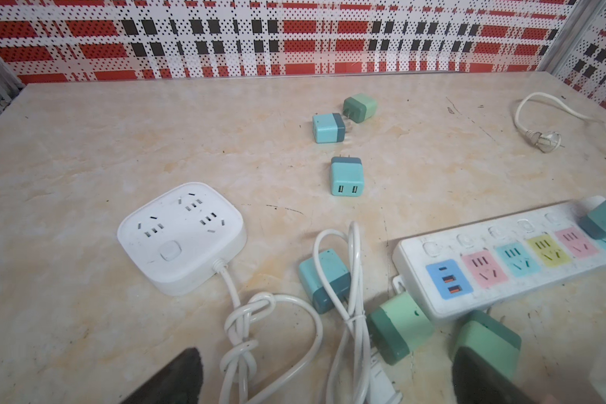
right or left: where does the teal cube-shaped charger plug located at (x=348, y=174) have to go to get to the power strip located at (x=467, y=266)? right
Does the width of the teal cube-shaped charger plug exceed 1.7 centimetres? yep
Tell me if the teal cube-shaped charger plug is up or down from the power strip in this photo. up
